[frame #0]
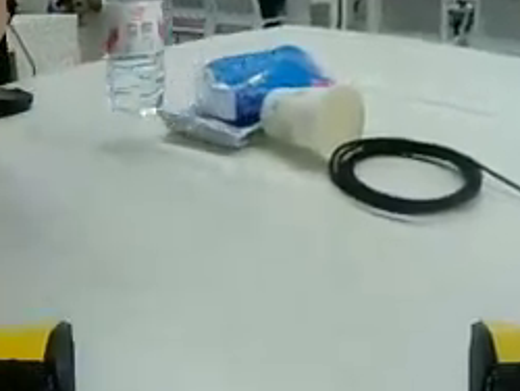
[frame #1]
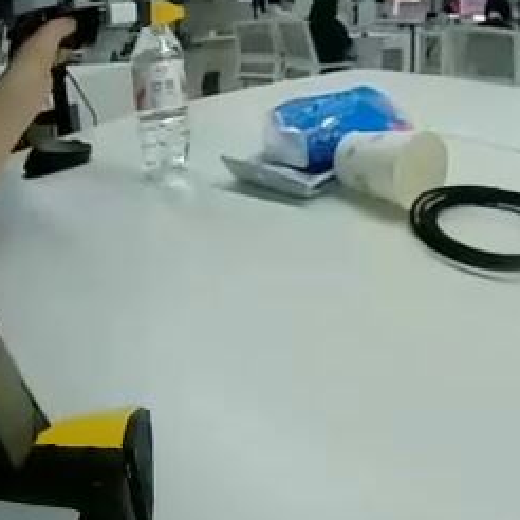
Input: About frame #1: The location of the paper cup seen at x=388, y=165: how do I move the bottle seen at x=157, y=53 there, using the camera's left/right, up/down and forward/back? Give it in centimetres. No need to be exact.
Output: right: 23cm, down: 13cm and back: 6cm
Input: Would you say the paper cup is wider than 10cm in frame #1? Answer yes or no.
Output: no
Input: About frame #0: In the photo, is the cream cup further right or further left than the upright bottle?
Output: right
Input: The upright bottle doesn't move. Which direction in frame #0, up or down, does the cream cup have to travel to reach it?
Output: up
